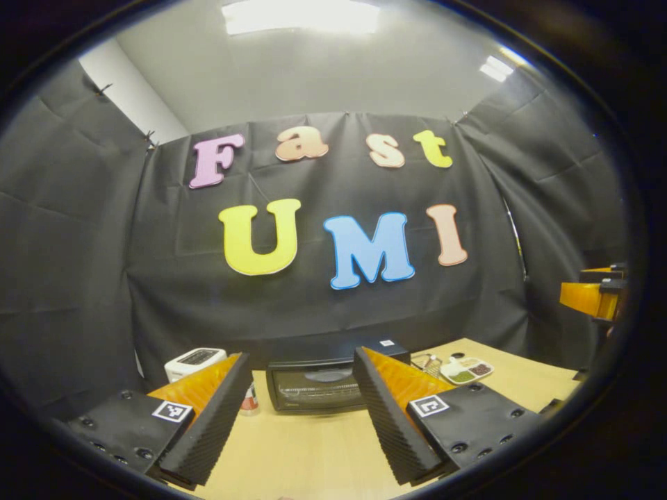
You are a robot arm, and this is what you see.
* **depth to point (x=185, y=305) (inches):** 30.2
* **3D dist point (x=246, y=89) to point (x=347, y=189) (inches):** 82.2
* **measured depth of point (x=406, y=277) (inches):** 36.4
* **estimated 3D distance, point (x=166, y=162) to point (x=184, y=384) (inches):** 53.2
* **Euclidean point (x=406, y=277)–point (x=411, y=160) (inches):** 27.6
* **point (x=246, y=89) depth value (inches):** 66.8
